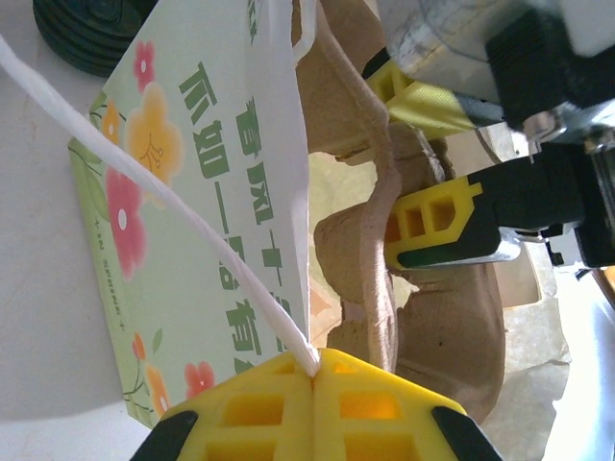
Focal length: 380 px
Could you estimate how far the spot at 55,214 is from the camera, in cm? Somewhere near 28.9 cm.
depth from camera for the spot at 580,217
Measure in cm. 10.0 cm.
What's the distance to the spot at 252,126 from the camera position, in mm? 108 mm or so.
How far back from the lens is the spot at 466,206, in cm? Looks like 12.0 cm.
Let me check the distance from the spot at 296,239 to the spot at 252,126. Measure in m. Estimated: 0.037 m.
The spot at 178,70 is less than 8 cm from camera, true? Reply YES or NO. NO.
